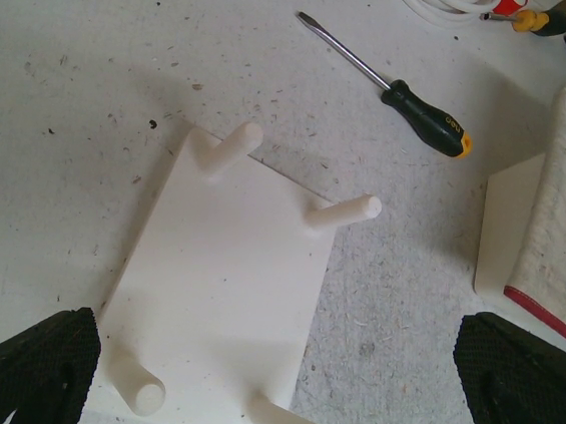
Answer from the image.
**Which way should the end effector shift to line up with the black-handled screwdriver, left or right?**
right

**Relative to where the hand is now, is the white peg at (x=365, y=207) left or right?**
right

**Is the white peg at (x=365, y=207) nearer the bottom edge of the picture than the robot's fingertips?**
no

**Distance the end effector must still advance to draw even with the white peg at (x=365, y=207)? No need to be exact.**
5 in

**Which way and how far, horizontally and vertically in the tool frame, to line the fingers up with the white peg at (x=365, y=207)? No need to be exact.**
right: 2 in and down: 1 in

